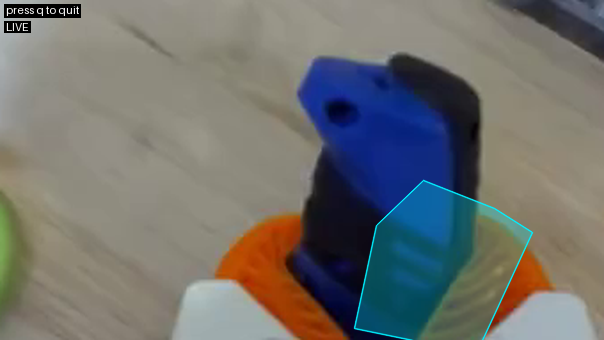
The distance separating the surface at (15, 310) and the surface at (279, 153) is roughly 14.1 centimetres.
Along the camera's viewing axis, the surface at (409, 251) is 14.8 centimetres out.
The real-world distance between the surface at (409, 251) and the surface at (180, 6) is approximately 24.0 centimetres.
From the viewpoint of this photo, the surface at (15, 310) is 30.7 centimetres away.
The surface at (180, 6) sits 34.6 centimetres from the camera.
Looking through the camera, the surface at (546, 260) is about 33.6 centimetres away.
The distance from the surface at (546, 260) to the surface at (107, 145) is 23.2 centimetres.
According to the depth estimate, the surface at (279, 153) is 33.3 centimetres from the camera.
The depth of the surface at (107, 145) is 32.7 centimetres.
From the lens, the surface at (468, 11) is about 35.9 centimetres away.
